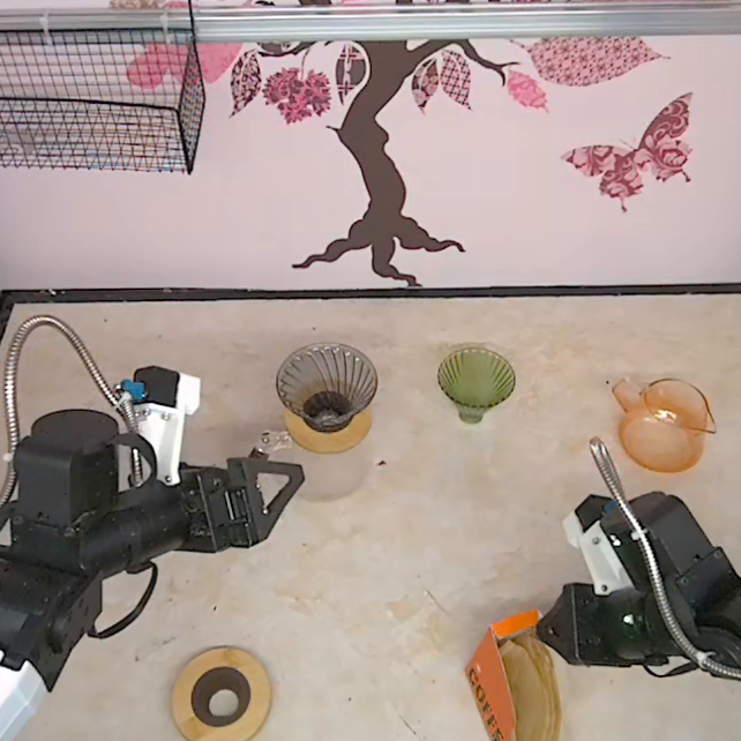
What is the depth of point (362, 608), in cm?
93.3
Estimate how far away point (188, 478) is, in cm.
63.3
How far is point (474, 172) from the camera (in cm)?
113.8
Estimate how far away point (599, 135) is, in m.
1.095
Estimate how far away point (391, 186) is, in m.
1.154
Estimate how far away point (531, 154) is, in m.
1.115
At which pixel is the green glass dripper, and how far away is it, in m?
(476, 378), 1.075 m
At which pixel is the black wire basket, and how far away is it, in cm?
(114, 81), 96.2 cm
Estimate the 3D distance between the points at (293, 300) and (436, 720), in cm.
61.4
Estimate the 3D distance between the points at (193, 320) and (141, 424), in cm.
58.1
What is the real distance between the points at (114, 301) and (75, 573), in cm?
75.1
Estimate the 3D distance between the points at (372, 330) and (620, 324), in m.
0.360
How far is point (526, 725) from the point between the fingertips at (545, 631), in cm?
9.1
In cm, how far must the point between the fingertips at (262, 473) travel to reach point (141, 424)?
13.0
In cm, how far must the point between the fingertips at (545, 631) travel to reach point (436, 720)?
15.1
